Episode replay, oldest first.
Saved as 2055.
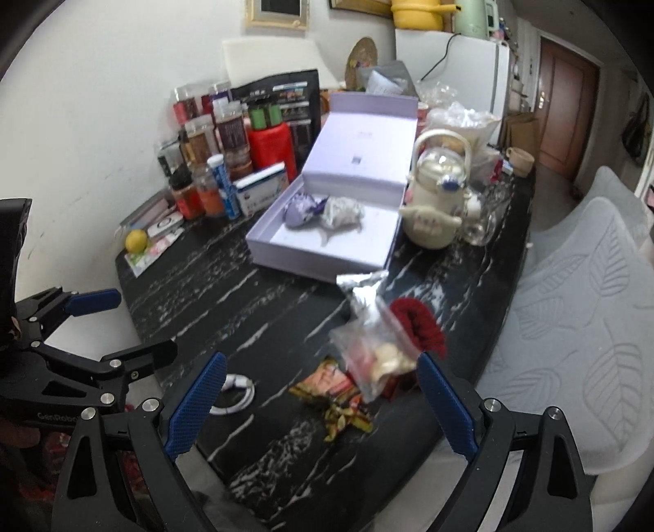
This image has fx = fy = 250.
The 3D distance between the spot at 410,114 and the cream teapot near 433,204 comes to 12.8 in.
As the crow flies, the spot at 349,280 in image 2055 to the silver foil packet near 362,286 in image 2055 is 0.9 in.
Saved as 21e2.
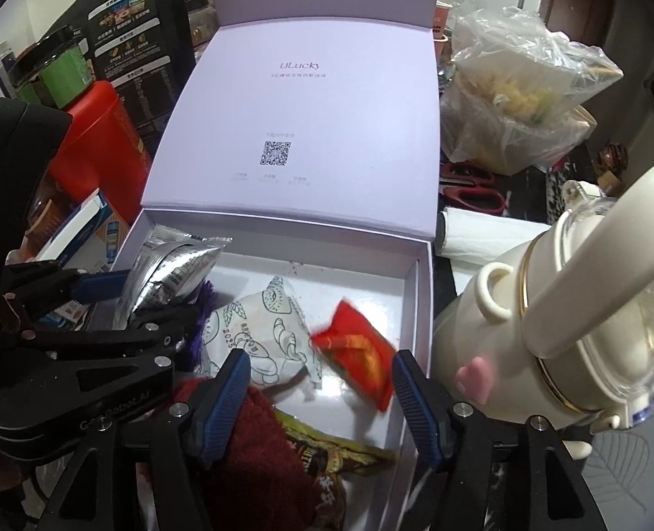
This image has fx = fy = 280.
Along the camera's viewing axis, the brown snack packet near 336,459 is 4.4 in out.
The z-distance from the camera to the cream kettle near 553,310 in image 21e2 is 2.3 in.
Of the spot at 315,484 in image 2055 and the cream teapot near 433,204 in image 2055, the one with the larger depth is the cream teapot near 433,204 in image 2055.
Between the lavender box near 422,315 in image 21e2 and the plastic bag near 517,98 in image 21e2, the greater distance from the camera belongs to the plastic bag.
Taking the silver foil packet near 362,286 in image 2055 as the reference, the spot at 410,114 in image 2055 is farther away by 6.9 in.
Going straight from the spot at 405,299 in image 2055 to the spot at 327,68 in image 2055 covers 31.3 in.
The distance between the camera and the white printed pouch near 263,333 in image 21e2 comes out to 6.0 in.
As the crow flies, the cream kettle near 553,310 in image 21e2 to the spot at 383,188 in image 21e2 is 5.2 in.
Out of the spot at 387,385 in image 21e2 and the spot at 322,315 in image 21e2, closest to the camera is the spot at 387,385 in image 21e2.
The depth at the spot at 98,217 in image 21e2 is 6.9 in.
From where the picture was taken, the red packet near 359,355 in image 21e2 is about 6.3 in away.
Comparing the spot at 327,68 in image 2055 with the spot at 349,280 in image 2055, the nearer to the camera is the spot at 349,280 in image 2055.
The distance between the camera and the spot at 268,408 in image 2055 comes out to 10.7 in.
